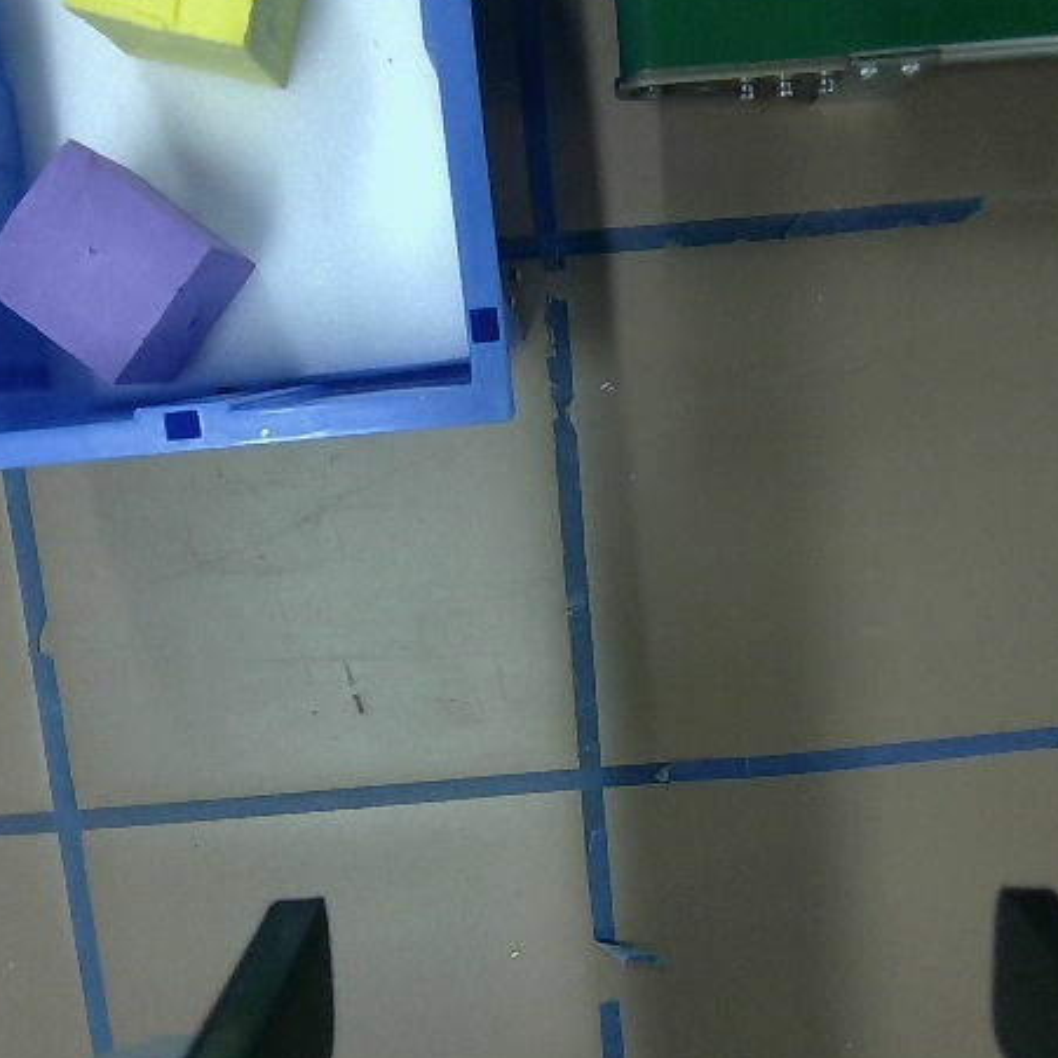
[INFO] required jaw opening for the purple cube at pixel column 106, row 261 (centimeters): 7.9
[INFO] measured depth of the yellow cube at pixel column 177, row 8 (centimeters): 35.9
